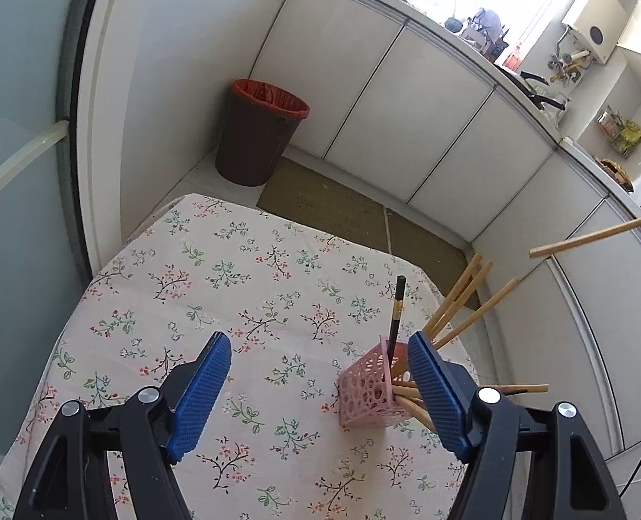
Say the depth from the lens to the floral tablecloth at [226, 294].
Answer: It's 35.7 centimetres away.
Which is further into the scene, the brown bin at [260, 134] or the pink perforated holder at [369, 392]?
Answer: Farther: the brown bin
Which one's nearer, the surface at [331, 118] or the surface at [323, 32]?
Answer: The nearer one is the surface at [323, 32].
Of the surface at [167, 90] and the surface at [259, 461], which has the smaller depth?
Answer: The surface at [259, 461] is closer.
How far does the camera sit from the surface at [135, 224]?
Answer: I'd estimate 62.7 centimetres.
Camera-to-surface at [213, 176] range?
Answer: Somewhere near 91.6 centimetres.
